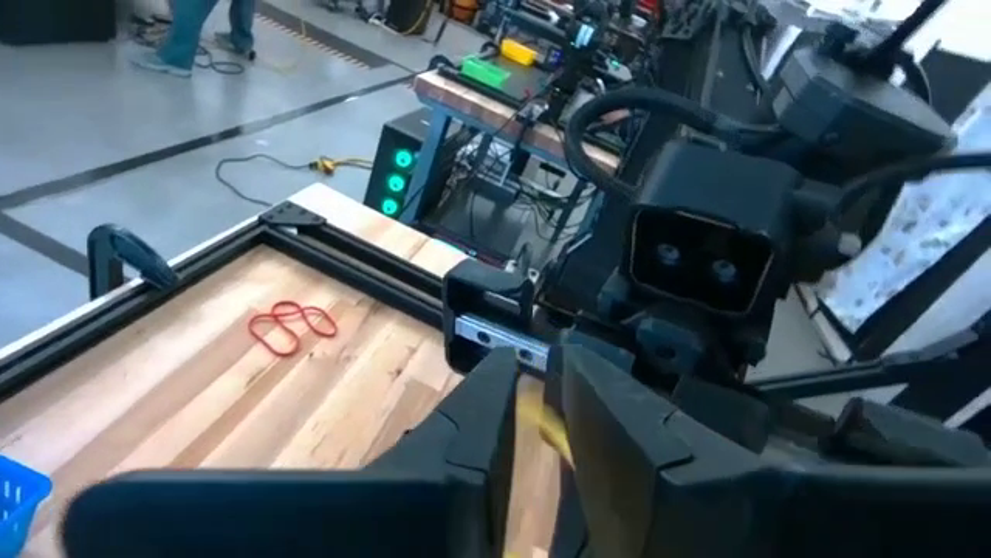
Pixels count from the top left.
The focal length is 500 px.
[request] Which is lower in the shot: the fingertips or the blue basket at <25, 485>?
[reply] the blue basket at <25, 485>
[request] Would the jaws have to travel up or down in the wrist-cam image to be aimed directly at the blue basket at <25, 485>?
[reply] down
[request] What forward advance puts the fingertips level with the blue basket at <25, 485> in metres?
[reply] 0.128 meters
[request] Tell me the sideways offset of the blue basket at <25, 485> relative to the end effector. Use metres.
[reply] left: 0.278 meters
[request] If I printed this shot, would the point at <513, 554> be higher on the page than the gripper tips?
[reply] no
